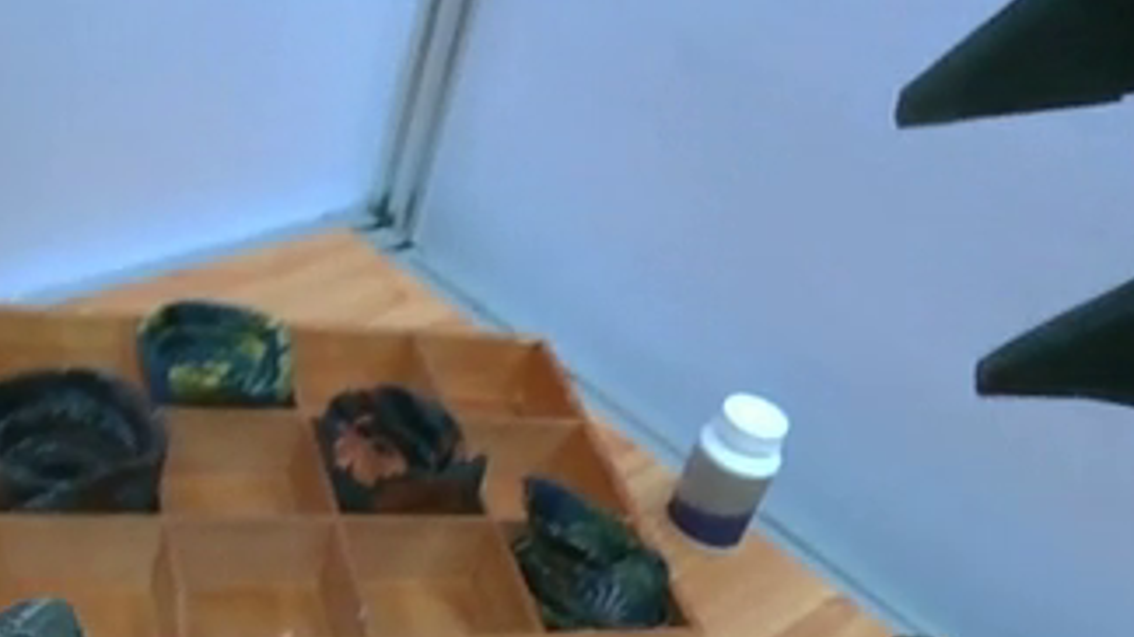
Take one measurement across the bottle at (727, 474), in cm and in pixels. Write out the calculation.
Real span: about 8.9 cm
Edge pixels: (697, 536), (764, 401)
Apparent span = sqrt((764 - 697)^2 + (536 - 401)^2) = 151 px
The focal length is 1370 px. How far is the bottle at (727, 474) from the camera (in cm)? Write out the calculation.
Distance from the camera = focal length * real span / apparent span = 1370 * 8.9 / 151 = 80.7 cm
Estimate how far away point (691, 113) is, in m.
0.893
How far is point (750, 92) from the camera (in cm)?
86.2
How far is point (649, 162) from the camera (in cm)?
92.8
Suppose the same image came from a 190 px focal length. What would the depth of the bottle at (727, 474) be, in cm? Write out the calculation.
Distance from the camera = focal length * real span / apparent span = 190 * 8.9 / 151 = 11.2 cm
